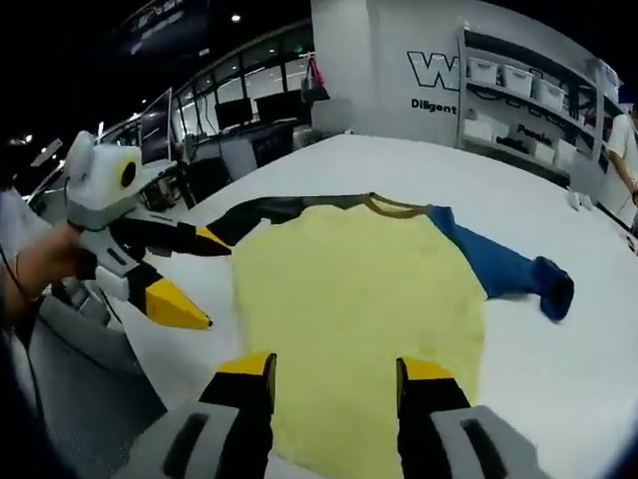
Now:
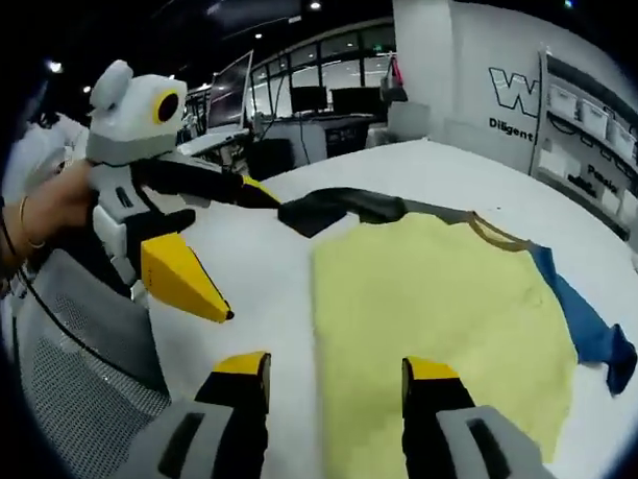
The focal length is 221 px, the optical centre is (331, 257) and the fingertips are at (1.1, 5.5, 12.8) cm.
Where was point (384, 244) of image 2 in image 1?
[289, 238]
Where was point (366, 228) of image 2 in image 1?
[273, 228]
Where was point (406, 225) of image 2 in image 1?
[306, 219]
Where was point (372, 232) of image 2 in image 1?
[278, 230]
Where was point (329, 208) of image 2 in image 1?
[245, 218]
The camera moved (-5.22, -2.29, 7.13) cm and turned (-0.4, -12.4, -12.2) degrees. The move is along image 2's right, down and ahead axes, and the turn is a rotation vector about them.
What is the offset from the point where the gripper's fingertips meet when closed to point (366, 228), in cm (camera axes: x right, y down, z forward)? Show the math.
Match in image 1: (273, 228)
Lens distortion: small
With the camera's turn undone = (273, 228) rotated by (0.4, 12.4, 12.2) degrees = (329, 221)
Disparity in x = 329 − 366 = -37 px
Pixels from centre = 329 − 331 = -2 px
Depth = (focal length × move right − pixels from centre × move ahead) ÷ disparity = (221 × (-5.22) − (-2) × 7.13) ÷ (-37) = (-1153.62 − (-14.26)) ÷ (-37) = -1139.36 ÷ (-37) = 30.8 cm
Right of the camera ≈ 4.9 cm
Down from the camera ≈ -4.2 cm
Offset = (right, down, depth) − fingertips = (4.9, -4.2, 30.8) − (1.1, 5.5, 12.8) = (3.8, -9.7, 18.0) cm
Between the fingers? no
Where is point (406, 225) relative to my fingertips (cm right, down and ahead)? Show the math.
Match in image 1: (306, 219)
Lens distortion: too large to triangulate
Depth by eye ≈ 30.0 cm
Right of the camera ≈ 10.6 cm
Down from the camera ≈ -4.5 cm
Offset = (right, down, depth) − fingertips = (10.6, -4.5, 30.0) − (1.1, 5.5, 12.8) = (9.5, -10.0, 17.2) cm
Between the fingers? no
